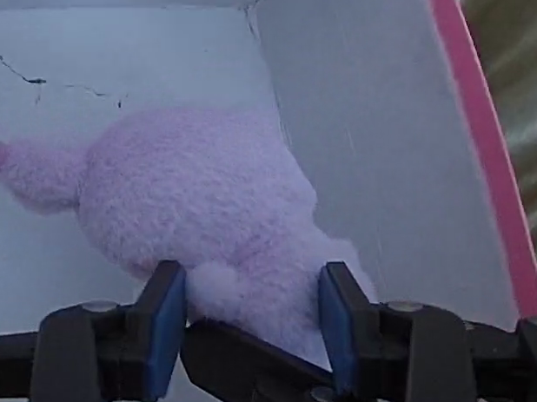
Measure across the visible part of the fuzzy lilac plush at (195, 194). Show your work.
Actual size ≈ 4.7 cm
Edges: (141, 278), (250, 111)
Size in pixels = √((250 - 141)² + (278 - 111)²) = 199 px
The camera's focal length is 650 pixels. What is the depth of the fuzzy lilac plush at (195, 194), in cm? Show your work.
Depth = focal length × actual size / size in pixels = 650 × 4.7 / 199 = 15.4 cm
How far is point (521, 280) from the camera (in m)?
0.21
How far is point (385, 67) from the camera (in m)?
0.25
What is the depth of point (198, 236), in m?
0.14
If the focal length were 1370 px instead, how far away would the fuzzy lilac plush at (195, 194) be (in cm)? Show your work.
Depth = focal length × actual size / size in pixels = 1370 × 4.7 / 199 = 32.4 cm
